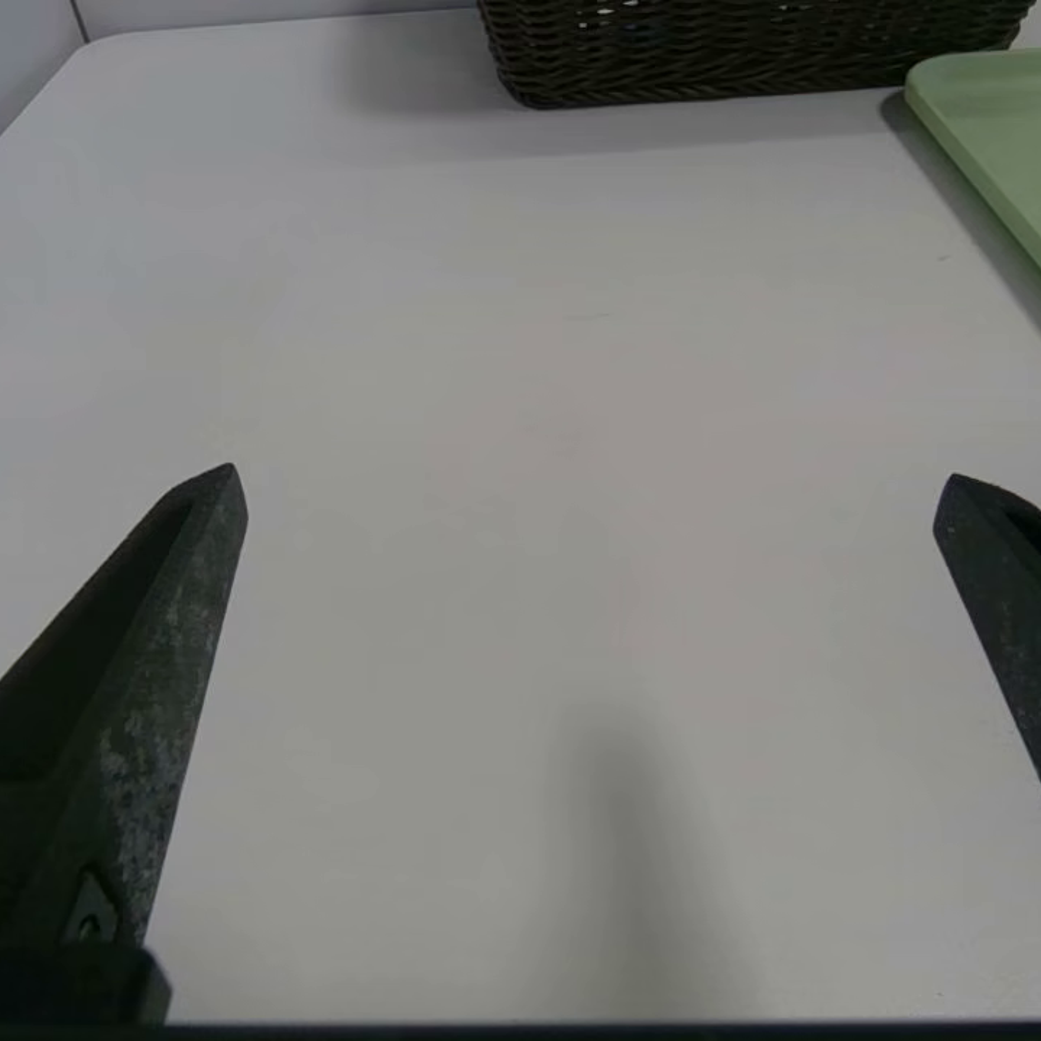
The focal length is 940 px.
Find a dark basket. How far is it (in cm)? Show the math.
Position in the image: (590, 52)
Endpoints: (493, 54), (939, 54)
Apparent size = 939 - 493 = 446 px
Actual size: about 20.1 cm
Depth = focal length * actual size / apparent size = 940 * 20.1 / 446 = 42.4 cm
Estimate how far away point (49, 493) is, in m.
0.264
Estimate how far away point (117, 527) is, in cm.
25.2
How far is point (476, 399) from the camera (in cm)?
28.2
